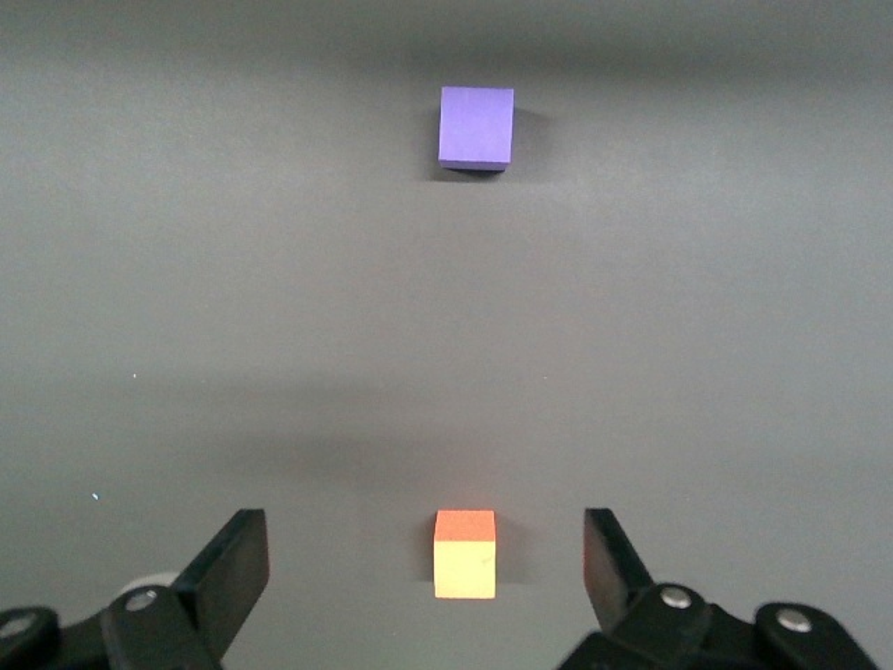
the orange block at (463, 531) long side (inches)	3.3
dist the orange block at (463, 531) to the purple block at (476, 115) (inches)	15.4
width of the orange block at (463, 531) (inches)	2.3
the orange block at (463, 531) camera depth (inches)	21.3
